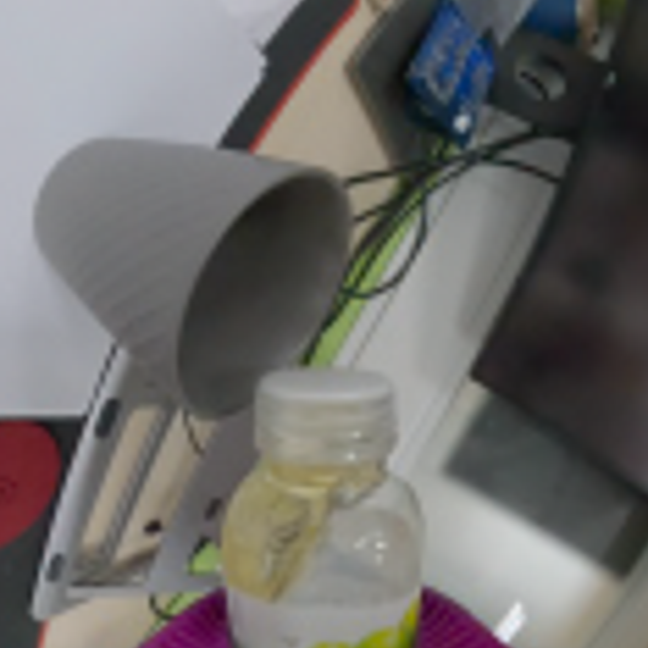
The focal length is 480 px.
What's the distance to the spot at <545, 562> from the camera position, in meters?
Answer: 0.383 m.
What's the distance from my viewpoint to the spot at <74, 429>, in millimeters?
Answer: 234 mm.
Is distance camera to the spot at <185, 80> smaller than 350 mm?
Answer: Yes.
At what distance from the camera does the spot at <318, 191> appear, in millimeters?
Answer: 148 mm.
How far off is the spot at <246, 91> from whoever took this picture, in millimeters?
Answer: 222 mm.
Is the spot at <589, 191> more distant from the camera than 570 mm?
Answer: No.
